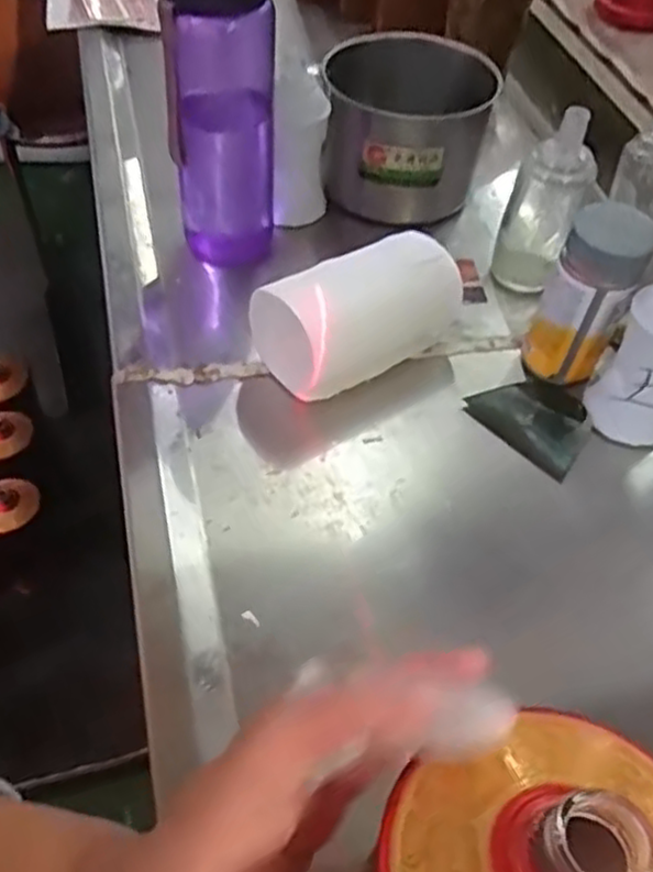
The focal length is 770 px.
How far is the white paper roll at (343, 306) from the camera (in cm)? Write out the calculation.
Edge pixels: (255, 354), (458, 272)
Actual size ≈ 15.1 cm
Size in pixels = sqrt((458 - 255)^2 + (354 - 272)^2) = 219 px
Distance = focal length * actual size / size in pixels = 770 * 15.1 / 219 = 53.1 cm
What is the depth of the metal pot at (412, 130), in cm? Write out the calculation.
Edge pixels: (412, 32), (412, 228)
Actual size ≈ 16.1 cm
Size in pixels = 228 - 32 = 196 px
Distance = focal length * actual size / size in pixels = 770 * 16.1 / 196 = 63.3 cm
